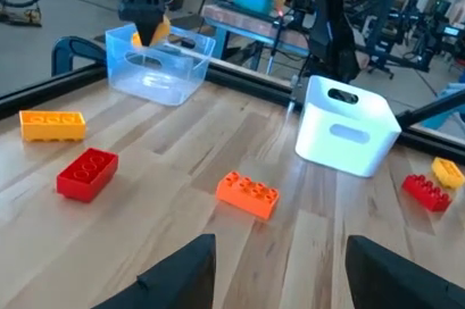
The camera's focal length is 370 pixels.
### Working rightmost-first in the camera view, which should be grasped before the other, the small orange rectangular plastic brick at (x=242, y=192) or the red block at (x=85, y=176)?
the small orange rectangular plastic brick

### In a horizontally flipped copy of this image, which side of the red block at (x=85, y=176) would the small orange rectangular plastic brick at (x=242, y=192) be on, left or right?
left

